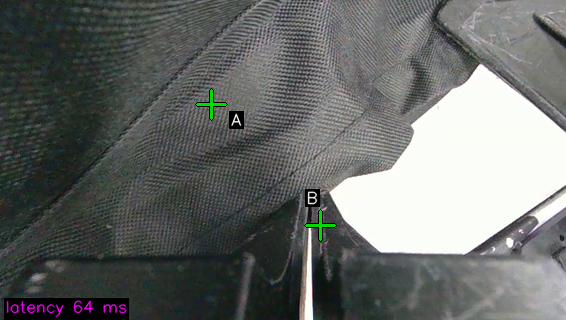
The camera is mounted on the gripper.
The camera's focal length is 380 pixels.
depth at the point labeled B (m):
0.105
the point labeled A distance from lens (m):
0.114
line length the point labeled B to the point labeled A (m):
0.047
